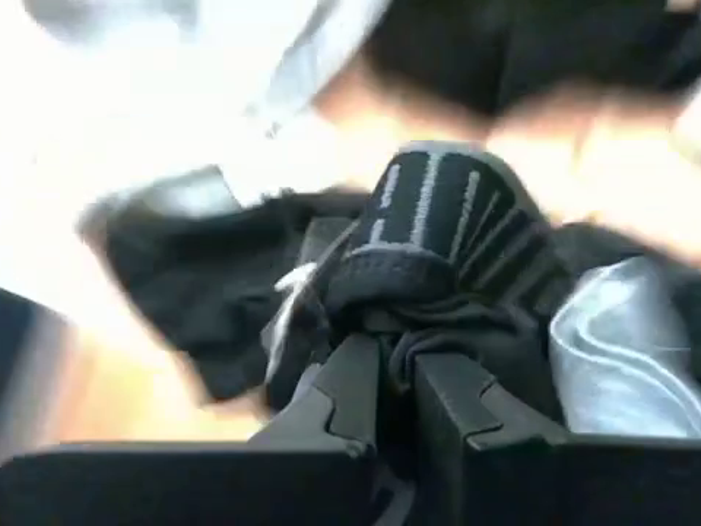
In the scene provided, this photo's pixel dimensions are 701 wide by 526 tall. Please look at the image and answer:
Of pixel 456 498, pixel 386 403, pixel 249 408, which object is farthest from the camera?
pixel 249 408

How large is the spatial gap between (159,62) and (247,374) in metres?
0.151

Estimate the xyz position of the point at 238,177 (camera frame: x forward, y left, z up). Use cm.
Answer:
(21.1, 5.0, 3.8)

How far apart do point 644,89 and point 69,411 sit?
0.960 feet

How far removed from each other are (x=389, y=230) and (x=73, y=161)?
17.5 cm

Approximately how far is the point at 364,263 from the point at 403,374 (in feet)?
0.094

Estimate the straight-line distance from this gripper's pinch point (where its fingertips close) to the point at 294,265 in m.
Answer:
0.102

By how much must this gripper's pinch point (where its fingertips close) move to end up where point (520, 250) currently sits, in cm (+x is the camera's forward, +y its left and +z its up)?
(1.1, -3.5, 2.3)

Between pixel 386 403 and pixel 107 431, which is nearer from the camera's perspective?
pixel 386 403

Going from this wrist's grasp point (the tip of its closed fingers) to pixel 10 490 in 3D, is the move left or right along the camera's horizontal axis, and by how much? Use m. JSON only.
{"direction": "left", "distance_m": 0.034}

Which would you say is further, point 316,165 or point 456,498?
point 316,165

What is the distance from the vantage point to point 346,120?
218 millimetres

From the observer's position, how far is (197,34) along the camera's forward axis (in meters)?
0.223

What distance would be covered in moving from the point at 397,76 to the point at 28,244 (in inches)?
7.25

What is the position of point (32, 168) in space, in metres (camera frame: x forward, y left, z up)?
(0.214, 0.146, 0.043)

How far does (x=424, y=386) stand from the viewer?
0.076 meters

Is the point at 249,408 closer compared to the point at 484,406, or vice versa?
the point at 484,406

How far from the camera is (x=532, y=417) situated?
0.214 feet

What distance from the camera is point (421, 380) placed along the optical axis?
0.078 m

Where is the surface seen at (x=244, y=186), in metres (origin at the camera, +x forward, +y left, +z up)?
(0.210, 0.047, 0.034)

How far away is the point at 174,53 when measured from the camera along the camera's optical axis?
0.222 meters

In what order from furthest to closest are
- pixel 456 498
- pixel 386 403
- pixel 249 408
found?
pixel 249 408
pixel 386 403
pixel 456 498

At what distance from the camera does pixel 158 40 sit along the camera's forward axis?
0.223m

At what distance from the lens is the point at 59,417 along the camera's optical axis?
187 mm

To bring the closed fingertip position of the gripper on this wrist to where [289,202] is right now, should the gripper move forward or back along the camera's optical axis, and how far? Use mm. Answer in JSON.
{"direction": "forward", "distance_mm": 97}

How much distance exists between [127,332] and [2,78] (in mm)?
141

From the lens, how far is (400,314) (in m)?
0.102
